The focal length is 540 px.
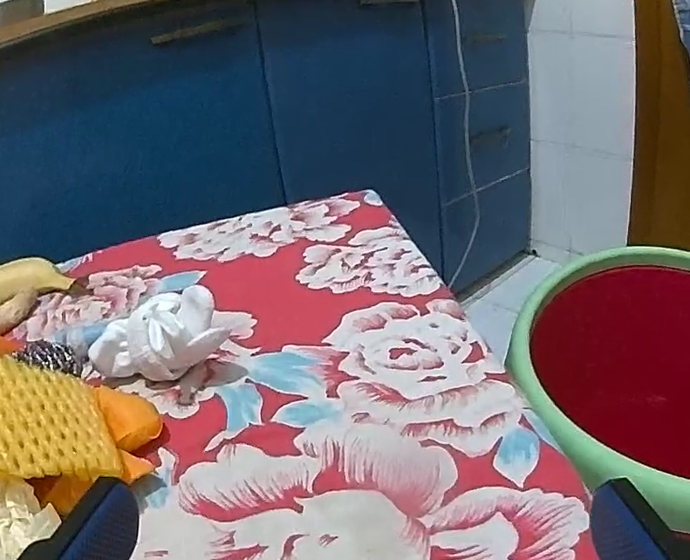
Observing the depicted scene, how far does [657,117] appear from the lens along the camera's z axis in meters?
1.03

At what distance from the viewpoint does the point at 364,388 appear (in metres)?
0.26

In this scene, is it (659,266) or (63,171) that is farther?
(63,171)

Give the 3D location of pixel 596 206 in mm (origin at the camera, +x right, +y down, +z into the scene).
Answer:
(653, -204, 1287)

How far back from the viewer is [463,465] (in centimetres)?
20.3

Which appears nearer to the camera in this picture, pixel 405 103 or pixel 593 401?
pixel 593 401

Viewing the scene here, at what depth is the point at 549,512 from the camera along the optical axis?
173 mm

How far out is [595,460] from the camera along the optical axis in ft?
0.68

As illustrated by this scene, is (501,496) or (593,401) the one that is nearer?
(501,496)

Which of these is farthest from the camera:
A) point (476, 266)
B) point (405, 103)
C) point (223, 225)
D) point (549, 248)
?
point (549, 248)

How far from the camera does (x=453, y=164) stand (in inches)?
45.12

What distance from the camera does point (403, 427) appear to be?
0.23 m

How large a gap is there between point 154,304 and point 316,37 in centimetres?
68.8

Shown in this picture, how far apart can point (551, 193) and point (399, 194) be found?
54.8 cm

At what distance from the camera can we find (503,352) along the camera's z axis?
1130 millimetres

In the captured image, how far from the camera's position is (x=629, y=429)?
0.41 metres

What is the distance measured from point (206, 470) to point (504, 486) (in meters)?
0.13

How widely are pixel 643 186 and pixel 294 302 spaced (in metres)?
1.11

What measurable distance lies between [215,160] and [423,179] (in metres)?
0.47

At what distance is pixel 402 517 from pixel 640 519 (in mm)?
117

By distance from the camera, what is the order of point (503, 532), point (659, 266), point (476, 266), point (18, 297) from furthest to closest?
point (476, 266)
point (18, 297)
point (659, 266)
point (503, 532)

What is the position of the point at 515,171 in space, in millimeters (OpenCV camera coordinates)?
(438, -288, 1326)

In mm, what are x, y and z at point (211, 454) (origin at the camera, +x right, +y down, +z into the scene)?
(-61, 78, 227)
